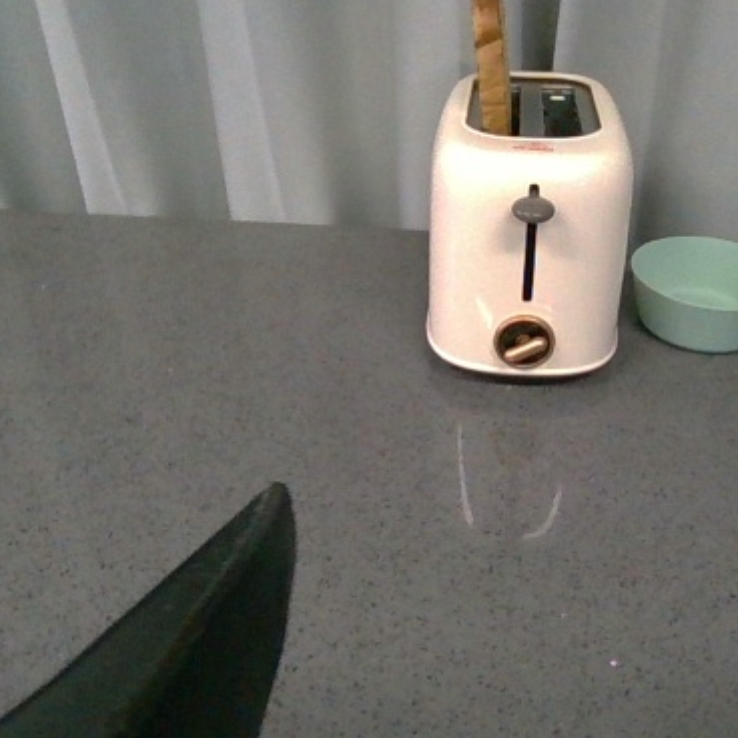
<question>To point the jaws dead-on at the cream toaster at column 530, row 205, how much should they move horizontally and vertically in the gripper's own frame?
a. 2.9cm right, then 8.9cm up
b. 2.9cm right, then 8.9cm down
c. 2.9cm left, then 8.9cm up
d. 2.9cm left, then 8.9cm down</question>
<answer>b</answer>
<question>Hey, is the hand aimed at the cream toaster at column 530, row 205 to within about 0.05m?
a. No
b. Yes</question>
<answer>a</answer>
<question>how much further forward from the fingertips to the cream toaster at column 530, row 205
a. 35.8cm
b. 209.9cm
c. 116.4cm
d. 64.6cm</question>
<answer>a</answer>
